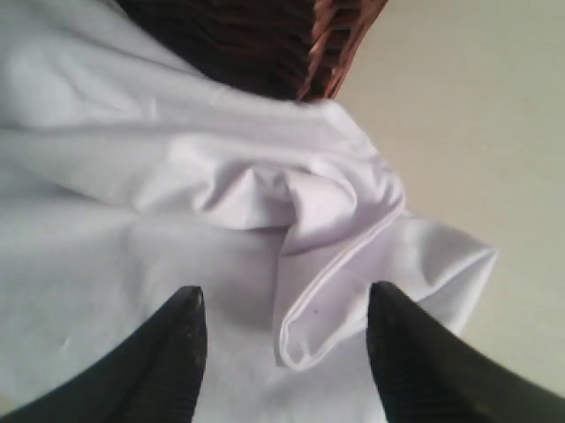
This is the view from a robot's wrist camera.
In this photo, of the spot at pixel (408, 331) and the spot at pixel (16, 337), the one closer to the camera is the spot at pixel (408, 331).
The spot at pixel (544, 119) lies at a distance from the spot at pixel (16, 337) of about 31 centimetres.
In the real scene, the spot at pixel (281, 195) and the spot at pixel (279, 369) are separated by 9 centimetres, point to point.
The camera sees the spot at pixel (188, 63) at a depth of 23 centimetres.
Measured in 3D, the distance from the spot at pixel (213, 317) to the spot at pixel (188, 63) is 14 centimetres.
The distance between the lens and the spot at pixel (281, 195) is 24 centimetres.
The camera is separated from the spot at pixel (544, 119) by 25 centimetres.
